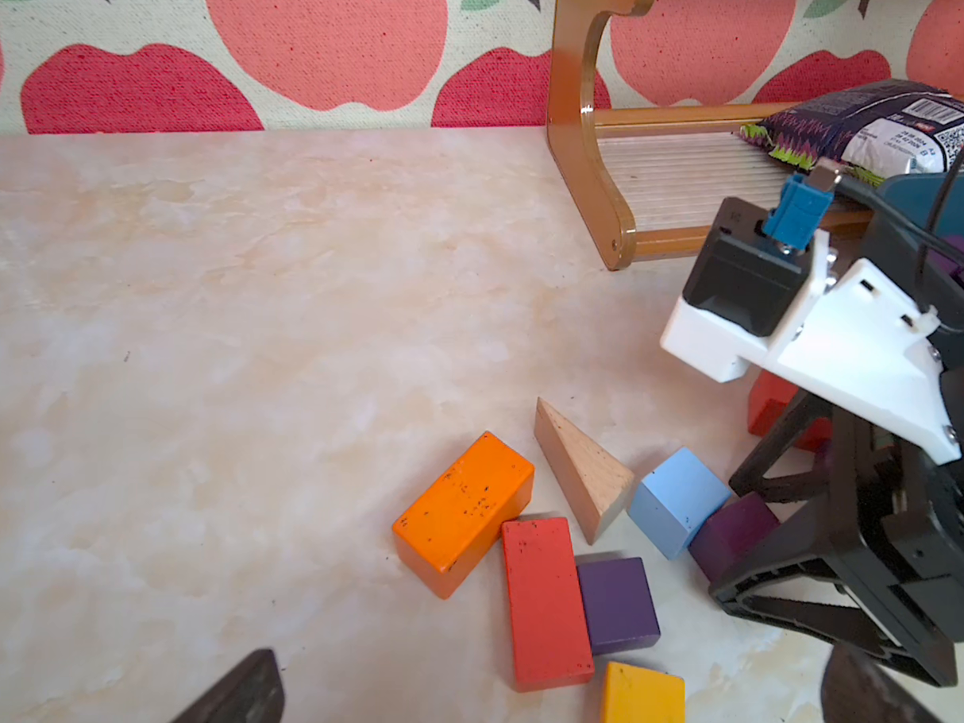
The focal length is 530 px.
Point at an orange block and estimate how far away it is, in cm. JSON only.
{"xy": [446, 528], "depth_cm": 21.5}
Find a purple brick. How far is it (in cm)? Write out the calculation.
Pixel: (615, 588)
Edges: (585, 610), (651, 598)
Size in pixels = sqrt((651 - 585)**2 + (610 - 598)**2) = 67 px
True size ~ 2.7 cm
Depth = focal length * true size / size in pixels = 530 * 2.7 / 67 = 21.4 cm
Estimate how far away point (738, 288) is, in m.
0.16
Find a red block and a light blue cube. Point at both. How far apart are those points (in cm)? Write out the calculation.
Red block: pixel (552, 651), depth ~ 20.2 cm
Light blue cube: pixel (679, 492), depth ~ 23.5 cm
Gap in the image plane ~ 7.5 cm
Depth gap = 23.5 - 20.2 = 3.3 cm
Total distance = sqrt(gap in the image plane**2 + depth gap**2) = sqrt(7.5**2 + 3.3**2) = 8.2 cm
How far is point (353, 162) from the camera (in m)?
0.43
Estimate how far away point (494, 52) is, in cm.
49.1
